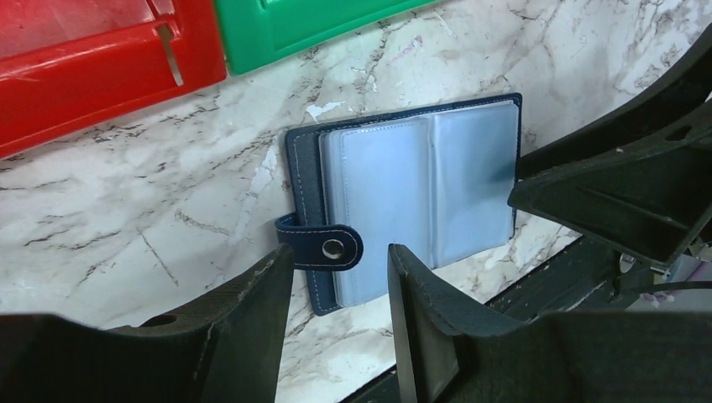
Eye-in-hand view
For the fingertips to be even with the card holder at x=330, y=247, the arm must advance 0.010 meters.
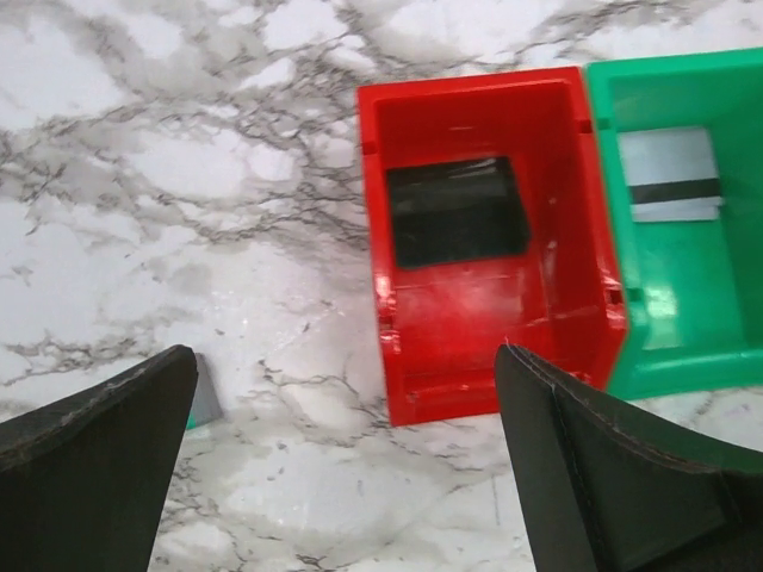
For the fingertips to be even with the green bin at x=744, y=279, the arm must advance 0.127 meters.
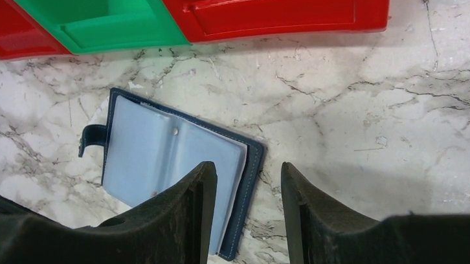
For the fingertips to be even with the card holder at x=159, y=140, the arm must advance 0.063 meters.
